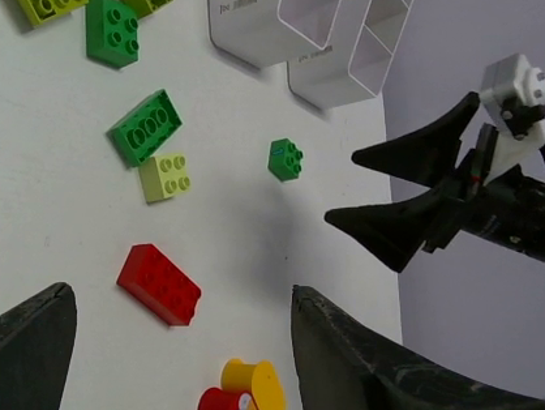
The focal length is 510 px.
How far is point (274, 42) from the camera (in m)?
0.470
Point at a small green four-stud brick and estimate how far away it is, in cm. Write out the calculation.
Location: (286, 158)
Endpoints: (282, 180), (288, 140)
Size in the image = sqrt((288 - 282)^2 + (180 - 140)^2) = 40 px
True size ≈ 4.2 cm
Distance from the camera = focal length * true size / size in the image = 510 * 4.2 / 40 = 53.5 cm
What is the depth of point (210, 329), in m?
0.429
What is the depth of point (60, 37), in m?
0.336
